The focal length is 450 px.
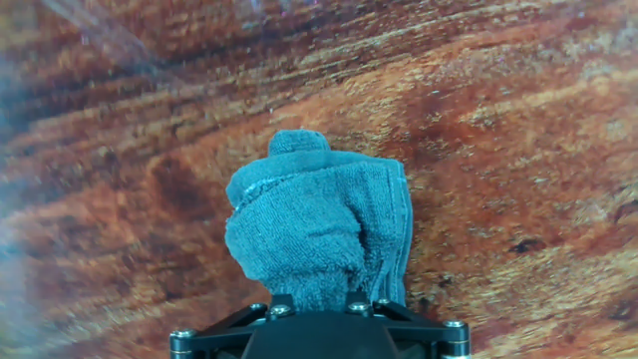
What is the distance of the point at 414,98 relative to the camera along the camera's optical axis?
0.31 meters

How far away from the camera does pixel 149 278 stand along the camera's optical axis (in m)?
0.30

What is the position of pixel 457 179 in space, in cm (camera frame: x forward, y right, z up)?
(29.9, 8.9, 0.5)

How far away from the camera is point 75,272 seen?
12.13 inches

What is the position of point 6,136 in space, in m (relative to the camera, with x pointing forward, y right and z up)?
(0.322, -0.226, 0.036)

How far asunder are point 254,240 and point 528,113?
0.712 feet

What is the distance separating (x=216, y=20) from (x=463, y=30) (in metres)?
0.17

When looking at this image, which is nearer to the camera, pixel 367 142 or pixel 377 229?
pixel 377 229

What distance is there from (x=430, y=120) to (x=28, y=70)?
0.29m

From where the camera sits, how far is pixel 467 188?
0.30m

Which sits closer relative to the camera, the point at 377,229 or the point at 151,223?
the point at 377,229

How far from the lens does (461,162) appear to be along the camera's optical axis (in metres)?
0.30

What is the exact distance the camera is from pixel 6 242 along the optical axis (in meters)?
0.31

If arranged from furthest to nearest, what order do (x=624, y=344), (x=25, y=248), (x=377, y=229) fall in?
(x=25, y=248)
(x=624, y=344)
(x=377, y=229)

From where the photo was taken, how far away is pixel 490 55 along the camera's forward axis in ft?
1.00

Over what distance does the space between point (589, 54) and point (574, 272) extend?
145mm

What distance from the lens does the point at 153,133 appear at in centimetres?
31.5

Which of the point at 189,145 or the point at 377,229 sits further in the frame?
the point at 189,145

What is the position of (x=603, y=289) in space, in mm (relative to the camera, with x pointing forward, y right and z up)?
(287, 179, -66)

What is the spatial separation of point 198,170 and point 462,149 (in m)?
0.18

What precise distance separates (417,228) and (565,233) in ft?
0.31

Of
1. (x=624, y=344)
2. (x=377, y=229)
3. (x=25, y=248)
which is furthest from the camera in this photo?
(x=25, y=248)

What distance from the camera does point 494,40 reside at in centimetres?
30.6
